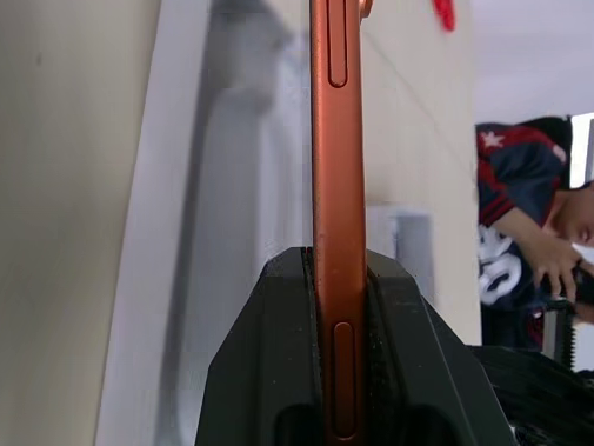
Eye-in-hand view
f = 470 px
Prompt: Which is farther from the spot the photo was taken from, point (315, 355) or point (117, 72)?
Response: point (117, 72)

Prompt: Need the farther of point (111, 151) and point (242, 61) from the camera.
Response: point (242, 61)

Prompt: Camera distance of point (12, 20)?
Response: approximately 116mm

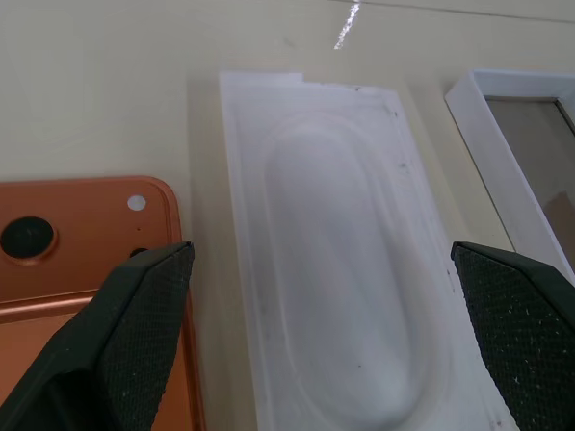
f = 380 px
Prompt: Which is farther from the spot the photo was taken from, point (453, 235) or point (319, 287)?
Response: point (453, 235)

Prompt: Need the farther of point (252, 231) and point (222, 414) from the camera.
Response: point (252, 231)

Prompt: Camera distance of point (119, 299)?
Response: approximately 66mm

